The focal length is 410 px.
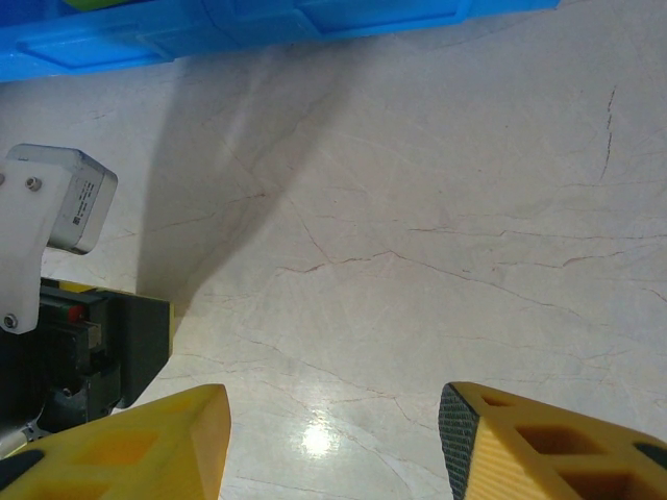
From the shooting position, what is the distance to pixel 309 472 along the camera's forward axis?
0.258 metres

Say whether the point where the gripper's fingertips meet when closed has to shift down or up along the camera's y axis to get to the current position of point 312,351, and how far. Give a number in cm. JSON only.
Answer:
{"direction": "down", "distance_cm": 2.6}

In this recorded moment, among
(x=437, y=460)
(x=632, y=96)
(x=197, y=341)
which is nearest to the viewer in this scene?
(x=632, y=96)

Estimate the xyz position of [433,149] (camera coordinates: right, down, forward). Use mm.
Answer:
(57, -56, 223)

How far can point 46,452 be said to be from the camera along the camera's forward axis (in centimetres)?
6.3

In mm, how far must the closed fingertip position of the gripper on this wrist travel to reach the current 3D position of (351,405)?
165

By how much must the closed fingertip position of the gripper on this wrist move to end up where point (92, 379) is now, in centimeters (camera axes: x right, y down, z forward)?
(-10.3, 2.0, 8.2)

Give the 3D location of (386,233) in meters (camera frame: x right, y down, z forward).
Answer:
(0.033, -0.010, 0.233)

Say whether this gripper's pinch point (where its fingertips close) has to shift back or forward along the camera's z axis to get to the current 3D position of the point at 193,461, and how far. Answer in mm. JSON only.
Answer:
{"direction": "back", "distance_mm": 22}

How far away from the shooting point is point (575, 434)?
68 mm

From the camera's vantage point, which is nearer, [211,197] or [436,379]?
[436,379]

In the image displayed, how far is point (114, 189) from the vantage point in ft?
0.655

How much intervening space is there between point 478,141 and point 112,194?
18.9 centimetres

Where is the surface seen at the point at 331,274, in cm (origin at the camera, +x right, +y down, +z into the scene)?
(0.2, 1.4, 24.2)

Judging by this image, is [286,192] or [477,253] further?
[286,192]

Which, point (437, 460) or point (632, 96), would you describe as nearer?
point (632, 96)

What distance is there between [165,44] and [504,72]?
17.5 cm

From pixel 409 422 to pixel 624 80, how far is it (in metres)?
0.213

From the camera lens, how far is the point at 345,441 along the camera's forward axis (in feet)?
0.821

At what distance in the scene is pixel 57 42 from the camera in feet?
0.684

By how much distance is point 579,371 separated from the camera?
21.6 centimetres

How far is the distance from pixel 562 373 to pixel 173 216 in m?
0.246

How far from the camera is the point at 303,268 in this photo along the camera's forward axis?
24.6cm

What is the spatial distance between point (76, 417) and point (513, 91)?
0.258 meters

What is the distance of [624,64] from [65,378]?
0.295 m

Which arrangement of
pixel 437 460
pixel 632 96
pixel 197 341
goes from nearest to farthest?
pixel 632 96
pixel 437 460
pixel 197 341

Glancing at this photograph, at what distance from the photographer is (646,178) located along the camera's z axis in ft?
0.658
